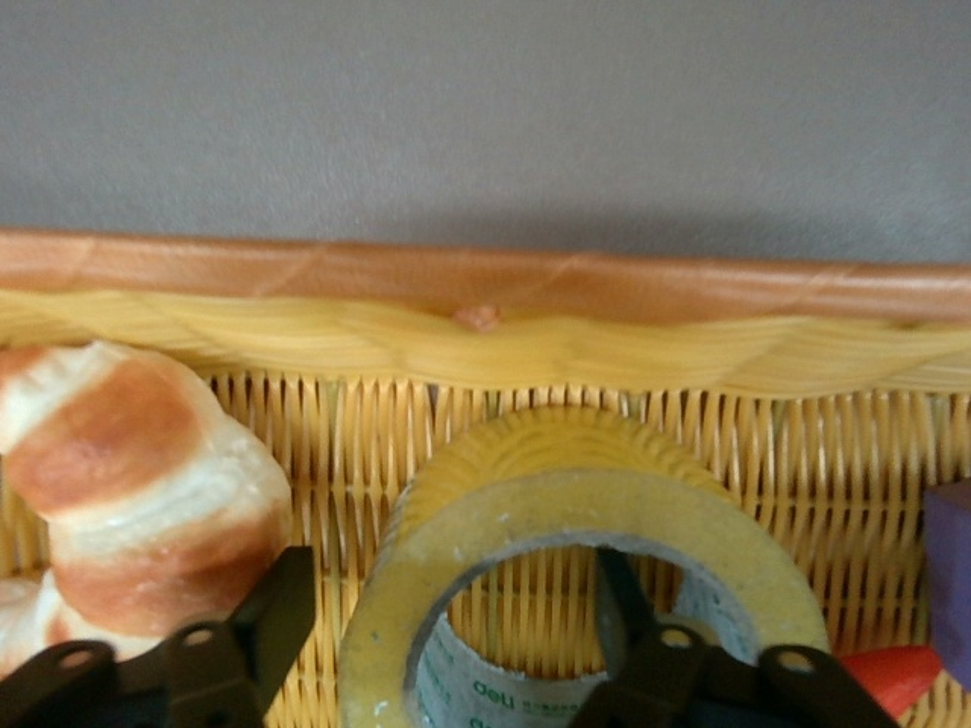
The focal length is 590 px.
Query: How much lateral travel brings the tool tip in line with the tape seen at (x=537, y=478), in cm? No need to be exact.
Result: Right by 2 cm.
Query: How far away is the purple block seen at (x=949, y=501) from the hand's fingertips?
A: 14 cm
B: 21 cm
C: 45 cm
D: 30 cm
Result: A
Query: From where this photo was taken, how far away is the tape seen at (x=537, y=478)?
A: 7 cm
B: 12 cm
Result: B
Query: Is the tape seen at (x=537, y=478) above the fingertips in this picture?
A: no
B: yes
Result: B
